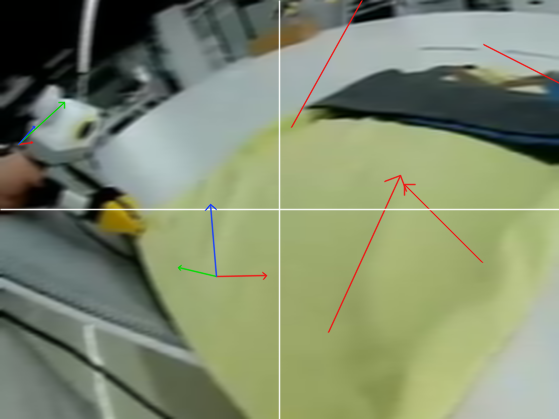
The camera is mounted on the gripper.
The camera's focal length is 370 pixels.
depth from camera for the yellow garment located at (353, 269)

Measured from the camera, the yellow garment located at (353, 269) is 188 mm away.

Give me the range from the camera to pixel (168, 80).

The depth at pixel (168, 80) is 5403 mm.

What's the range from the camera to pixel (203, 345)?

The photo places pixel (203, 345) at a depth of 193 mm.

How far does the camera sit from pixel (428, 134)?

In this image, the depth of pixel (428, 134) is roughly 283 mm.

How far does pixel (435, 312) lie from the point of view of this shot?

Pixel (435, 312) sits 140 mm from the camera.

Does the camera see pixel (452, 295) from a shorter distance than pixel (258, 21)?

yep

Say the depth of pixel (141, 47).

The range from the camera to pixel (141, 47) is 5104 mm.

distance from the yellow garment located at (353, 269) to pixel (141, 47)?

Between the yellow garment located at (353, 269) and pixel (141, 47), the distance is 6033 mm.

